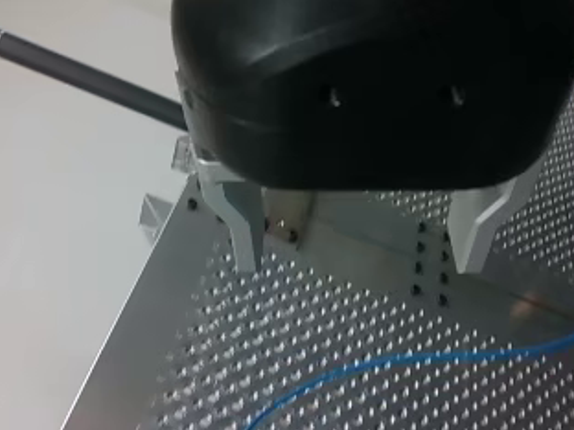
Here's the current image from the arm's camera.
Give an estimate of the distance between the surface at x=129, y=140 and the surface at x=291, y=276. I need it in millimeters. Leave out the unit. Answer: 222
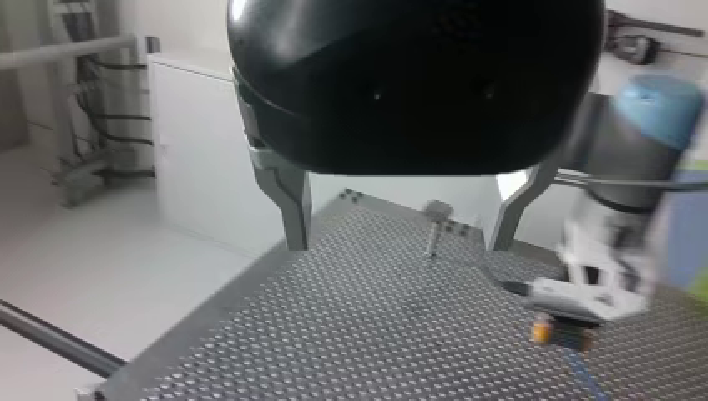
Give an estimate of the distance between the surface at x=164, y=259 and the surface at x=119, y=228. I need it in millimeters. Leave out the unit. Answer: 326
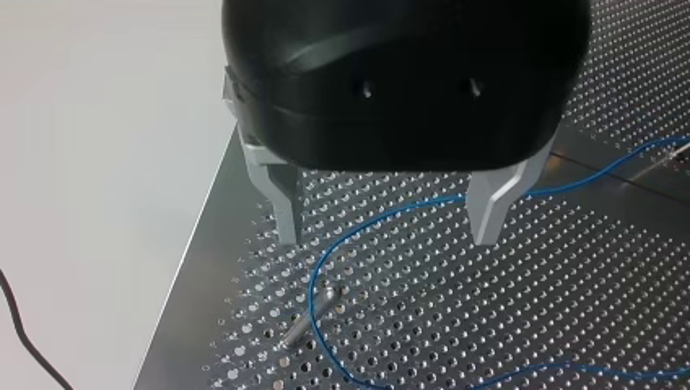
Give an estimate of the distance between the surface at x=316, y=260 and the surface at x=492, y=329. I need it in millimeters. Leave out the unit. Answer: 196
